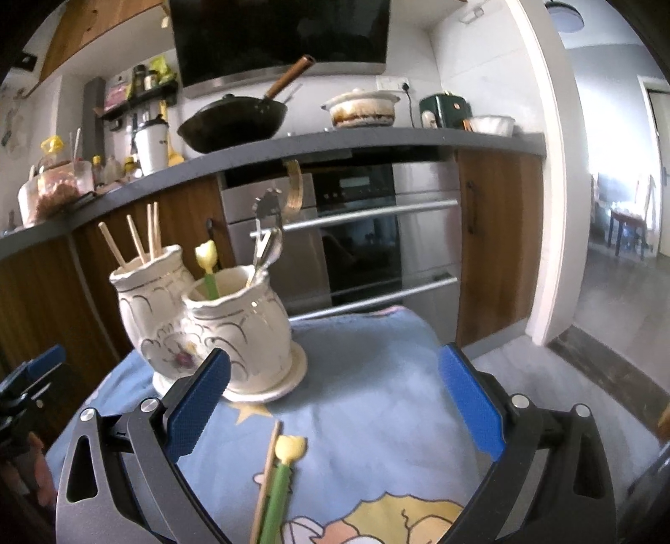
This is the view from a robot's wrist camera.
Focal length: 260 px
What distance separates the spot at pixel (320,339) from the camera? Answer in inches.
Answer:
Around 11.7 in.
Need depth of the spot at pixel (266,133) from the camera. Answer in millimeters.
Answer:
Around 692 mm.
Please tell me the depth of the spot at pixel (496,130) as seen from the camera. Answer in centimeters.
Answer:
Around 66.9 cm.
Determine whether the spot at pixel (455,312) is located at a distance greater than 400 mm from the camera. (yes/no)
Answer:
Yes.
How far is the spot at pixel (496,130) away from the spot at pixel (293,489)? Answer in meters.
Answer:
Around 1.023 m.
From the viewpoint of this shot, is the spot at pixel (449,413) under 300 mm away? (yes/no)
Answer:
Yes.
